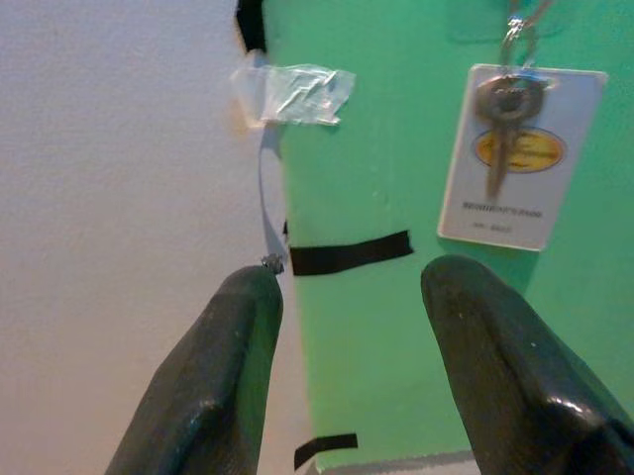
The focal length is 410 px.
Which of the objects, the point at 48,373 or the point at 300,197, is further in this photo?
the point at 48,373

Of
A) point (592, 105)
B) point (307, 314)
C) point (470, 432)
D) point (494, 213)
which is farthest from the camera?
point (307, 314)

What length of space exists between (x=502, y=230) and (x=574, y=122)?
0.056 meters

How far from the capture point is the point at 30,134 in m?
0.175

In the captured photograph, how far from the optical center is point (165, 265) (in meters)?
0.213

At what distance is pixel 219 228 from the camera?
0.204m

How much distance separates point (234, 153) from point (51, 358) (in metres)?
0.172

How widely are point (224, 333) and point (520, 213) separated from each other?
6.62 inches

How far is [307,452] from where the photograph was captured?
0.961 feet

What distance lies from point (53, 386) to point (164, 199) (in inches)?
6.05

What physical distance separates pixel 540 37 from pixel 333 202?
0.365ft

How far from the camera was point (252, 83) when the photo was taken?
0.551 feet

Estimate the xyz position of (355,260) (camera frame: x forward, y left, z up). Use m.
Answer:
(0.214, -0.018, -0.013)

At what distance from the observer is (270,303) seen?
0.087m

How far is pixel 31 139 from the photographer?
0.176 m

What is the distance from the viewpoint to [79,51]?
6.29 inches

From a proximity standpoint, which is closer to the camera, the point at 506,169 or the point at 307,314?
the point at 506,169

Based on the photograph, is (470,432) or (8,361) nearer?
(470,432)

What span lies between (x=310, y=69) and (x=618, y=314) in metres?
0.243

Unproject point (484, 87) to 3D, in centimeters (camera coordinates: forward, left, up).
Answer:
(16.9, -6.9, 6.3)

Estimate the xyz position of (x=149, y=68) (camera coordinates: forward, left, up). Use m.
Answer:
(0.165, 0.070, 0.069)

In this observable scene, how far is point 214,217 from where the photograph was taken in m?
0.201

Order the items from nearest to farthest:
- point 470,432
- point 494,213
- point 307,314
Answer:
point 470,432 < point 494,213 < point 307,314
